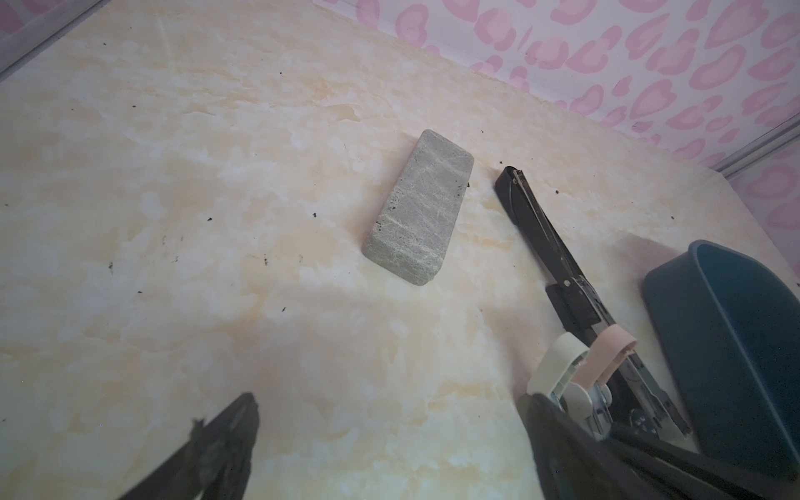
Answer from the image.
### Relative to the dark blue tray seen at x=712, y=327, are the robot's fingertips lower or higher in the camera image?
Lower

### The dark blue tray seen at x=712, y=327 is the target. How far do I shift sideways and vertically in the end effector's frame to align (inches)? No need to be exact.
12 in right and 4 in down

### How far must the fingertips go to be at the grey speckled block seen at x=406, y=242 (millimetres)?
About 146 mm

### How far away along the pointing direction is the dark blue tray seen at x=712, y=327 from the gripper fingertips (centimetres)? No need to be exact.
About 14 cm

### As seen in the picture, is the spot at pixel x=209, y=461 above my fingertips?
No

